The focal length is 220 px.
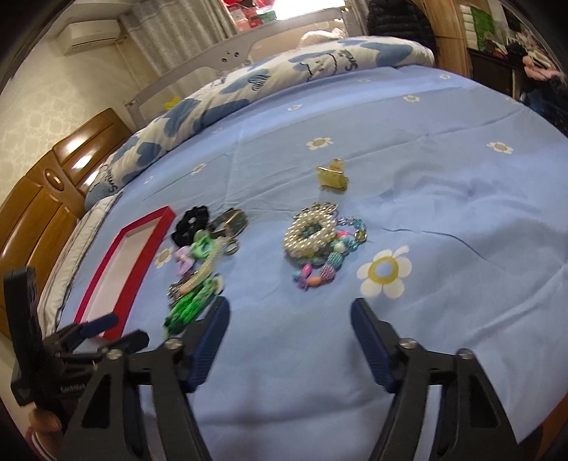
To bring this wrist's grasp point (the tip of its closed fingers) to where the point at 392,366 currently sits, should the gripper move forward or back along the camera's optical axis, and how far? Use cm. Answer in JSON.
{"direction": "back", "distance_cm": 6.3}

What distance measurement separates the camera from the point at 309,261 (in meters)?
0.208

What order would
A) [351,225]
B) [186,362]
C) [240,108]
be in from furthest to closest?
[240,108] → [351,225] → [186,362]

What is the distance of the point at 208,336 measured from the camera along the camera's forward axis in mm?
85

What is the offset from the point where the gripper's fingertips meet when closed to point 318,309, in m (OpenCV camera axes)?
(0.023, 0.017, 0.041)

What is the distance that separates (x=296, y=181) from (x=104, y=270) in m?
0.477

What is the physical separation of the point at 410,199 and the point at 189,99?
1053 mm

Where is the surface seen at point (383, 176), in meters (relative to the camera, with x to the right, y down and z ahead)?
(0.122, -0.087, 0.255)

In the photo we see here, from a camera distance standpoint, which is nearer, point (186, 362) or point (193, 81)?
point (186, 362)

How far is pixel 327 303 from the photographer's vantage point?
171mm

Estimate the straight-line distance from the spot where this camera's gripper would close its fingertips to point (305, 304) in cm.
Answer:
5.5

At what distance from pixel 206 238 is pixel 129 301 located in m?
0.165

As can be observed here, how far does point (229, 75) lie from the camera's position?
83.8cm

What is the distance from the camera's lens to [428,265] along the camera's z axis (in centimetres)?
14.8

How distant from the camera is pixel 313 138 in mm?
394

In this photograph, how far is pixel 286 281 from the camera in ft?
0.675

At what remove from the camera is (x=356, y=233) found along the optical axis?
208 mm

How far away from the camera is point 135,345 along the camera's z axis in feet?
0.466

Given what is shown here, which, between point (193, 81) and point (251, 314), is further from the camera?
point (193, 81)

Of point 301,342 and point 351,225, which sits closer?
point 301,342

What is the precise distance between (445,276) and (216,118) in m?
0.959

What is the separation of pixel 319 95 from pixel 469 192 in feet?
1.999

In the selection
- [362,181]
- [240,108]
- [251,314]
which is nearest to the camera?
[251,314]

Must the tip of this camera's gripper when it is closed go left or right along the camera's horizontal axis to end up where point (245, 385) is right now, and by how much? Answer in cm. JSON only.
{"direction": "left", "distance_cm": 3.5}

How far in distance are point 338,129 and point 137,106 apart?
1831mm

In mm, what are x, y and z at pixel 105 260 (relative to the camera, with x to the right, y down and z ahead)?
(-440, 39, 389)

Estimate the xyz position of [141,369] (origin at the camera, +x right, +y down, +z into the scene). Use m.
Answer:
(-0.058, 0.050, 0.061)
